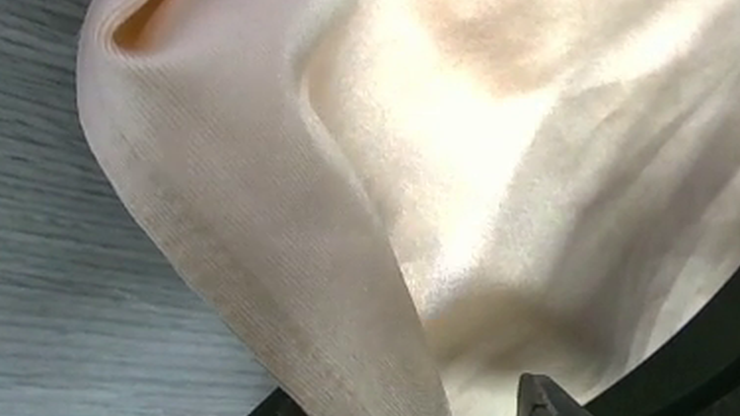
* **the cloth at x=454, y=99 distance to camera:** 16.8 centimeters
